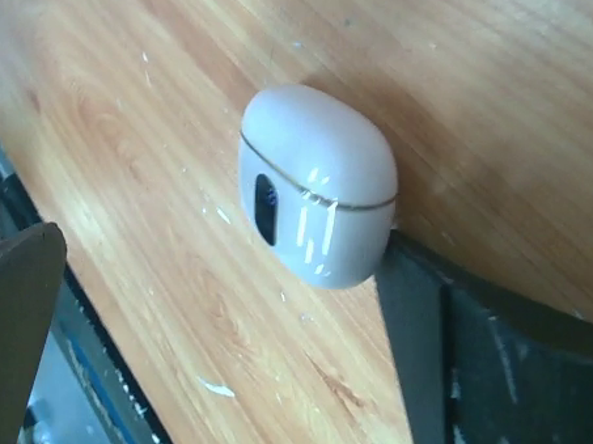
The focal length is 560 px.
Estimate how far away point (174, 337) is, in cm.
29.7
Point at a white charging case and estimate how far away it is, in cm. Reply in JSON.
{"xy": [320, 180], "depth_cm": 12.4}
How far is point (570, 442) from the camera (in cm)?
6.4
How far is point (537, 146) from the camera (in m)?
0.11
